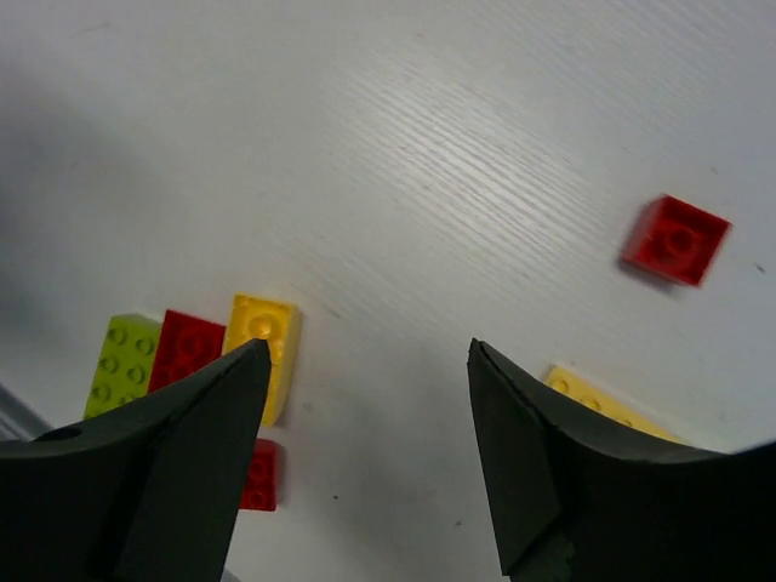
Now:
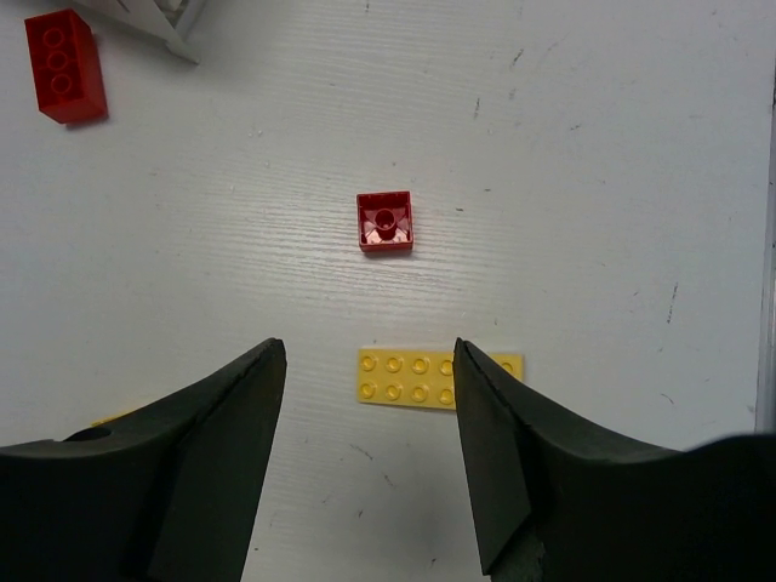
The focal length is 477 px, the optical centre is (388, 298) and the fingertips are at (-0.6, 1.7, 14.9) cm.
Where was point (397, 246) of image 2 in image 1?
[667, 276]
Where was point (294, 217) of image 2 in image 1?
[558, 175]
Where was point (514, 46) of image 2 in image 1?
out of view
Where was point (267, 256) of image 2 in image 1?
[503, 204]
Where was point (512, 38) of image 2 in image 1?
out of view
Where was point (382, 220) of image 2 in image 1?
[676, 241]
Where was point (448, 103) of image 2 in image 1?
out of view
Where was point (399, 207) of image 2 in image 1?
[703, 235]
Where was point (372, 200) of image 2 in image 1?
[679, 210]
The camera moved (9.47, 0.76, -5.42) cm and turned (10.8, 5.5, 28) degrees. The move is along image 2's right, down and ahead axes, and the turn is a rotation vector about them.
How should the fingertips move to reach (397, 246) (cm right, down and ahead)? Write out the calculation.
In image 1: (667, 276)
Lens distortion: small
With the camera's turn undone = (667, 276) rotated by (-10.8, -5.5, -28) degrees = (588, 251)
Disparity in x = 588 − 397 = 191 px
Pixels from centre = 588 − 388 = 200 px
Depth = (focal length × move right − pixels from centre × move ahead) ÷ disparity = (477 × 9.47 − 200 × (-5.42)) ÷ 191 = (4517.19 − (-1084)) ÷ 191 = 5601.19 ÷ 191 = 29.3 cm
Right of the camera = (x − centre x) × depth ÷ focal length = (397 − 388) × 29.3 ÷ 477 = 0.6 cm
Down from the camera = (y − centre y) × depth ÷ focal length = (246 − 298) × 29.3 ÷ 477 = -3.2 cm
From the fingertips = (right, down, depth) − fingertips = (0.6, -3.2, 29.3) − (-0.6, 1.7, 14.9) = (1.2, -4.9, 14.4) cm
Between the fingers? no
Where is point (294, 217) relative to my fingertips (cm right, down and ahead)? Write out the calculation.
In image 1: (558, 175)
Lens distortion: small
With the camera's turn undone = (558, 175) rotated by (-10.8, -5.5, -28) degrees = (452, 216)
Disparity in x = 452 − 294 = 158 px
Pixels from centre = 452 − 388 = 64 px
Depth = (focal length × move right − pixels from centre × move ahead) ÷ disparity = (477 × 9.47 − 64 × (-5.42)) ÷ 158 = (4517.19 − (-346.88)) ÷ 158 = 4864.07 ÷ 158 = 30.8 cm
Right of the camera = (x − centre x) × depth ÷ focal length = (294 − 388) × 30.8 ÷ 477 = -6.1 cm
Down from the camera = (y − centre y) × depth ÷ focal length = (217 − 298) × 30.8 ÷ 477 = -5.2 cm
From the fingertips = (right, down, depth) − fingertips = (-6.1, -5.2, 30.8) − (-0.6, 1.7, 14.9) = (-5.5, -6.9, 15.9) cm
Between the fingers? no
